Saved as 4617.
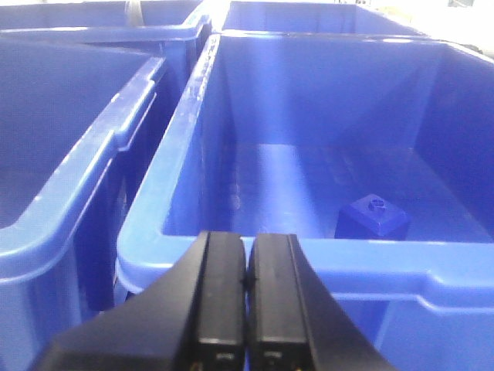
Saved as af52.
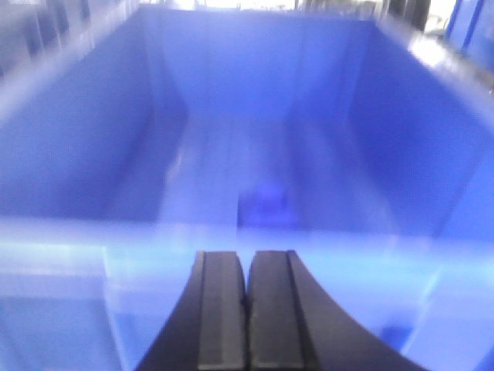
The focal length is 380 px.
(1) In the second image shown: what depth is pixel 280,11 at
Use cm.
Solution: 52.4 cm.
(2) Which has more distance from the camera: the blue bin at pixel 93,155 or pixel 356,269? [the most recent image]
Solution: The blue bin at pixel 93,155.
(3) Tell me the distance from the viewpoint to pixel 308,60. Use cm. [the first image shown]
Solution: 55.7 cm.
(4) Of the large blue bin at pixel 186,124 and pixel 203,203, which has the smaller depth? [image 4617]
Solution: The large blue bin at pixel 186,124.
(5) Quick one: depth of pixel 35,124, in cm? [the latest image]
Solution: 27.3 cm.
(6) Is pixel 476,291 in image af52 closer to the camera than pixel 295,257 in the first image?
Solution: No.
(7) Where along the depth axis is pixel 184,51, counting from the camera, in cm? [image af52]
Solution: 55.2 cm.
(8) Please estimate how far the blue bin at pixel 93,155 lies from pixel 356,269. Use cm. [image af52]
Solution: 30.0 cm.
